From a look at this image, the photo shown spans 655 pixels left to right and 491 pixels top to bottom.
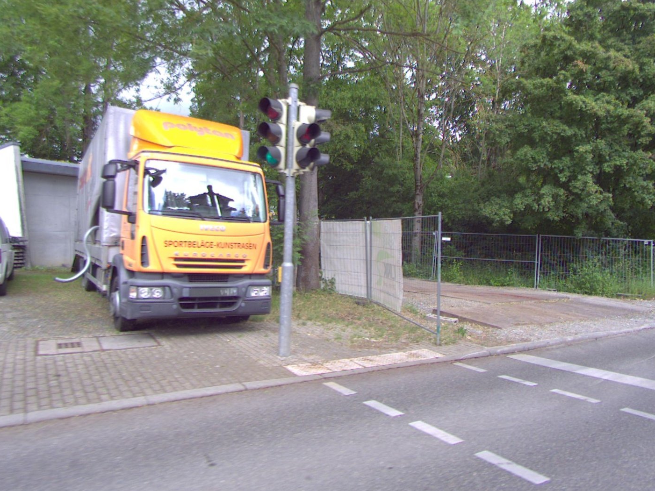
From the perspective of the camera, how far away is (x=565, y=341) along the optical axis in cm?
818

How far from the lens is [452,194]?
1917 centimetres

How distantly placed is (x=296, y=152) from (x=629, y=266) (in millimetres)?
17721

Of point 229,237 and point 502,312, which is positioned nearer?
point 229,237

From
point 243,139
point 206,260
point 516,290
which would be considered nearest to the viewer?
point 206,260

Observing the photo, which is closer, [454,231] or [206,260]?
[206,260]

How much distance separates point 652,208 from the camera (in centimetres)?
1660

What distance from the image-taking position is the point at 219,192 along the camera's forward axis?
8.26m

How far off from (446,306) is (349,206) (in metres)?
17.7

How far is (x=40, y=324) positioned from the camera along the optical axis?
709 cm

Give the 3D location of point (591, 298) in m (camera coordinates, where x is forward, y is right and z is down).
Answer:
(13.93, 7.66, 1.48)

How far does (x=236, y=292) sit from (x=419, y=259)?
14.0 metres

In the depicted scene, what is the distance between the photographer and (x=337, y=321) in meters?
8.27

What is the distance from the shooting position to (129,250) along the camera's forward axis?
253 inches

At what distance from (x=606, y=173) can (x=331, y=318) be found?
12315mm

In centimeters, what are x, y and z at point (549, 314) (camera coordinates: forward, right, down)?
(1050, 489, 146)

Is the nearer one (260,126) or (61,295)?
(260,126)

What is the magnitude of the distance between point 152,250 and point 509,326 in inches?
257

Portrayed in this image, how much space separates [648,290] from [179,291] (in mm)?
15460

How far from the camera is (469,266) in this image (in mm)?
17607

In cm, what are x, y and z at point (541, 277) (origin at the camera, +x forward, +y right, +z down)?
(1678, 755, 109)

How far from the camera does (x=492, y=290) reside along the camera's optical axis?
1362 cm

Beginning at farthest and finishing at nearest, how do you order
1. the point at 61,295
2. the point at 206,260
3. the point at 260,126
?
the point at 61,295 → the point at 206,260 → the point at 260,126
